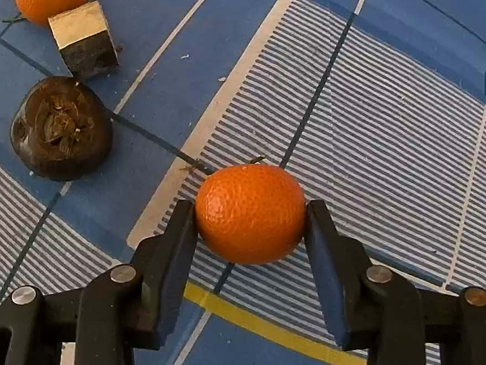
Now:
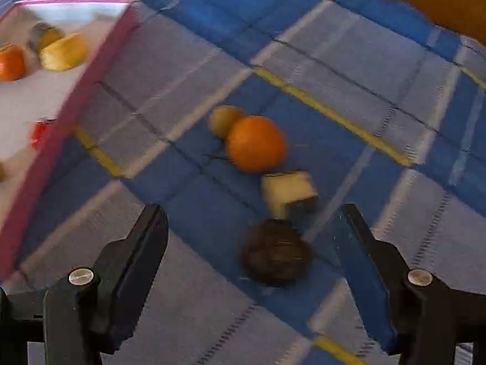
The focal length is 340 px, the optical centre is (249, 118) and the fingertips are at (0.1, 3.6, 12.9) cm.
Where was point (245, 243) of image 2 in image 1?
[17, 118]
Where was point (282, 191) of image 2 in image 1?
[61, 33]
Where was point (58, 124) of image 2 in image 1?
out of view
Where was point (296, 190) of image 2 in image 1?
[80, 29]
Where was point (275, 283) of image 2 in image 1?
[67, 175]
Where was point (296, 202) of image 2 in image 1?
[78, 43]
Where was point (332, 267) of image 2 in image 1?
[158, 144]
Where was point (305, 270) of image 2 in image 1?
[110, 151]
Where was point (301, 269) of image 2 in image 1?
[100, 148]
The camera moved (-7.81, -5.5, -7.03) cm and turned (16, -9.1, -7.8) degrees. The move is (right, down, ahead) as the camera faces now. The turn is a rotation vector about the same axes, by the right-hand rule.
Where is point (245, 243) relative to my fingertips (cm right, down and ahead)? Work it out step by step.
Match in image 1: (17, 118)
Lens distortion: too large to triangulate
Depth ≈ 20.3 cm
Right of the camera ≈ -0.3 cm
Down from the camera ≈ 7.8 cm
Offset = (right, down, depth) - fingertips = (-0.3, 7.8, 20.3) - (0.1, 3.6, 12.9) = (-0.4, 4.2, 7.4) cm
If I closed now, would that point be between the fingertips? no
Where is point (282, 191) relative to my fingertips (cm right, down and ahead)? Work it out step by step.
Match in image 1: (61, 33)
Lens distortion: too large to triangulate
Depth ≈ 21.6 cm
Right of the camera = (x - centre x) * depth / focal length = (282 - 249) * 21.6 / 340 = 2.1 cm
Down from the camera = (y - centre y) * depth / focal length = (191 - 118) * 21.6 / 340 = 4.6 cm
Offset = (right, down, depth) - fingertips = (2.1, 4.6, 21.6) - (0.1, 3.6, 12.9) = (2.0, 1.0, 8.7) cm
If I closed now, would that point be between the fingertips? no
